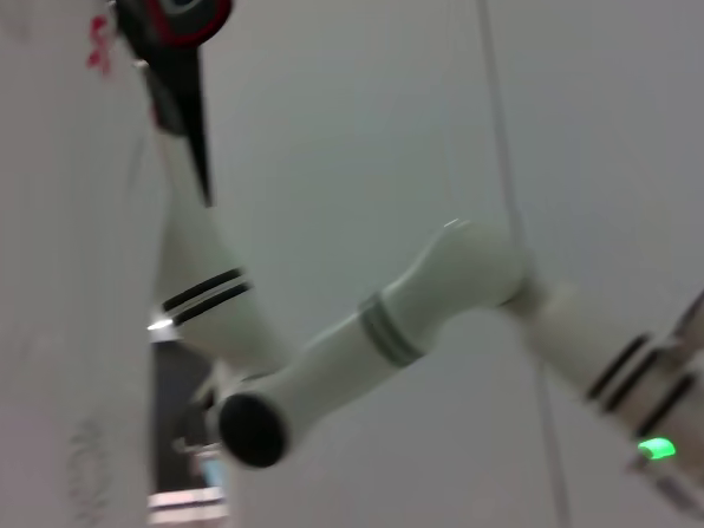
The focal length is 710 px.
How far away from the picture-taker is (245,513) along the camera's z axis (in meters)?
0.864

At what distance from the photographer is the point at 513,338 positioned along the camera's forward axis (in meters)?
0.887

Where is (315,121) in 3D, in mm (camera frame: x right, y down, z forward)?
(-48, -192, 962)

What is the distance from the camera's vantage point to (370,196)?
3.074 ft

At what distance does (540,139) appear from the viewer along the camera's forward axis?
93.8cm

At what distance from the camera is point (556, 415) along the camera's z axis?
0.866 metres

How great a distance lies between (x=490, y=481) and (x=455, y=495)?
4.6 cm

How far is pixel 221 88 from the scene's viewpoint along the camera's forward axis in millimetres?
981

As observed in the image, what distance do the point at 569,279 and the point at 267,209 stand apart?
0.398 metres

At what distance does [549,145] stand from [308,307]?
0.378 m

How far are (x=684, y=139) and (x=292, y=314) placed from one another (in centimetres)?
55.2

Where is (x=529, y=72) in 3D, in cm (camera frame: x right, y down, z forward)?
(23.7, -25.5, 95.7)

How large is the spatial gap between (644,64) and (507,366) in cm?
44.1

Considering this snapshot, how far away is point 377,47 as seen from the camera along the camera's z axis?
977 millimetres

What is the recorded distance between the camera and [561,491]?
0.847 meters

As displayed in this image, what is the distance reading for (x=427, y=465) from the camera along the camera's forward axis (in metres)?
0.861

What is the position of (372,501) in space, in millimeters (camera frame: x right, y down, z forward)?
(25, 284, 856)

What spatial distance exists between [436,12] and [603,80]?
24.1cm
